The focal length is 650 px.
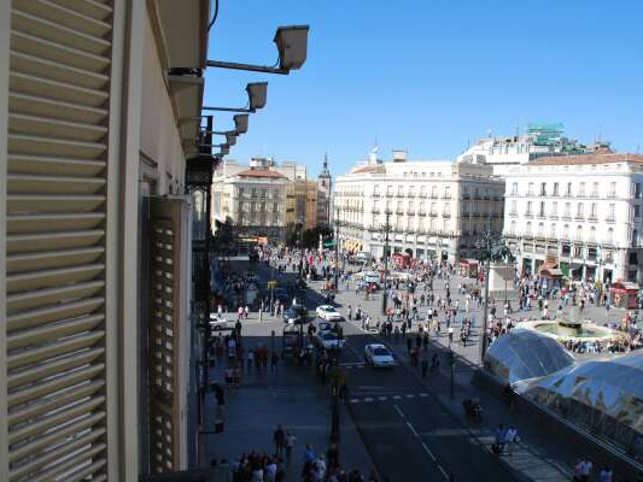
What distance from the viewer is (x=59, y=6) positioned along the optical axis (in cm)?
188

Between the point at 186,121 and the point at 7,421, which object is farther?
the point at 186,121

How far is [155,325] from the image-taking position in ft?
12.4

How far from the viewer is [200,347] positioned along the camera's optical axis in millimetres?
24635

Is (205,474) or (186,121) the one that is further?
(186,121)

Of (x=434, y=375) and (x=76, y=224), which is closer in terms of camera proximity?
(x=76, y=224)

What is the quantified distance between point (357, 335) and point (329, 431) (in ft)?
44.6

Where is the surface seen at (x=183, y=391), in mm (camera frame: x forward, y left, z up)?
(4081, 857, -937)

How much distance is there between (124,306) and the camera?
2349mm

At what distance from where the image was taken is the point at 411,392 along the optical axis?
849 inches

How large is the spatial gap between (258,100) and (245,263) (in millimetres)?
56825

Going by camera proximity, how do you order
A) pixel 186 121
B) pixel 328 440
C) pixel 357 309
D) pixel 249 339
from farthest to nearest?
pixel 357 309 > pixel 249 339 > pixel 328 440 > pixel 186 121

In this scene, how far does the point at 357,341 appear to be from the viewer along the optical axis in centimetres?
2952

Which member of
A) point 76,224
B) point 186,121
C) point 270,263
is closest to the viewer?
point 76,224

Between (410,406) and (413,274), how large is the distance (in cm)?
3567

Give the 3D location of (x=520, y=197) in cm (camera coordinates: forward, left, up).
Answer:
(6268, -1944, 430)

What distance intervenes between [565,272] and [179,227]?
188 ft

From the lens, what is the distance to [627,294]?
135ft

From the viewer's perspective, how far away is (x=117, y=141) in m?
2.26

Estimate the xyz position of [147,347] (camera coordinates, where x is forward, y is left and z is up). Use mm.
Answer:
(3967, 1050, -647)

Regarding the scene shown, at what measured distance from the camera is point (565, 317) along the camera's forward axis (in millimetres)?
31335

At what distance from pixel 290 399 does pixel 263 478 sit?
7.06 m

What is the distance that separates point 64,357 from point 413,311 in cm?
3535
